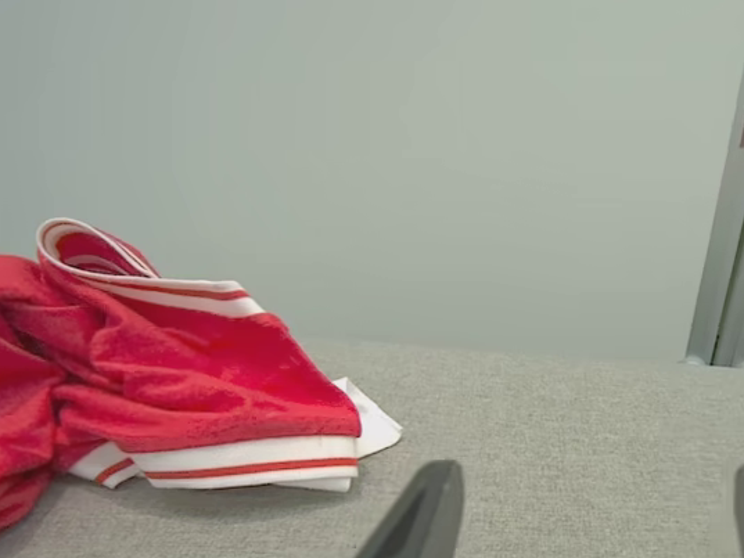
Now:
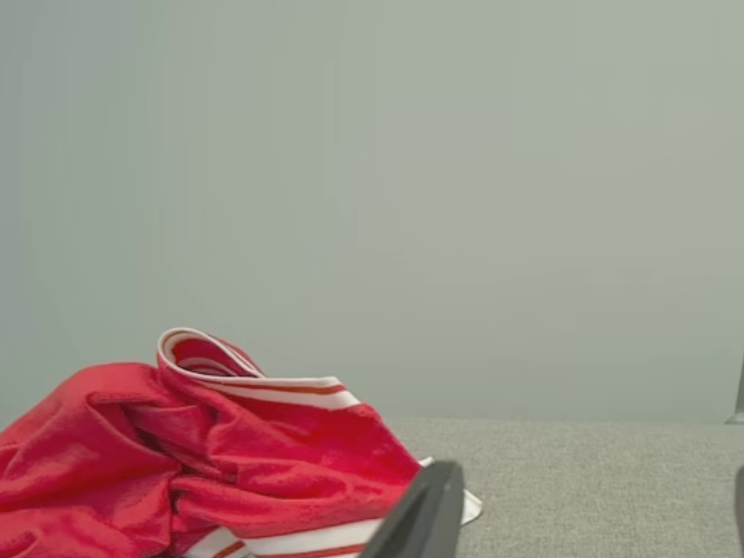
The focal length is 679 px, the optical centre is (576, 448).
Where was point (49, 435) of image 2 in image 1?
out of view
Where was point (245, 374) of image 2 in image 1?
[137, 274]
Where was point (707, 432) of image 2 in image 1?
[650, 369]
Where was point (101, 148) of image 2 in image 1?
[8, 30]
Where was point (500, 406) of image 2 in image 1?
[444, 337]
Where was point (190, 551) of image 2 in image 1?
[75, 466]
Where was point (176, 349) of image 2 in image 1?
[60, 244]
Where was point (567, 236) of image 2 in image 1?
[519, 158]
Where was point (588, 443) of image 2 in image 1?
[523, 374]
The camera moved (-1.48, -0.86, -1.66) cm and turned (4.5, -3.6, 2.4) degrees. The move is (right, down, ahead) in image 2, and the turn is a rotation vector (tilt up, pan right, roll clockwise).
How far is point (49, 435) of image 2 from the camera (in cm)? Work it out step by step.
In image 1: out of view, so can't triangulate
Depth by eye ~ 28.7 cm
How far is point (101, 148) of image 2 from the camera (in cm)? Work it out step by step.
In image 1: (8, 30)
Lens distortion: too large to triangulate
Depth by eye ~ 65.1 cm
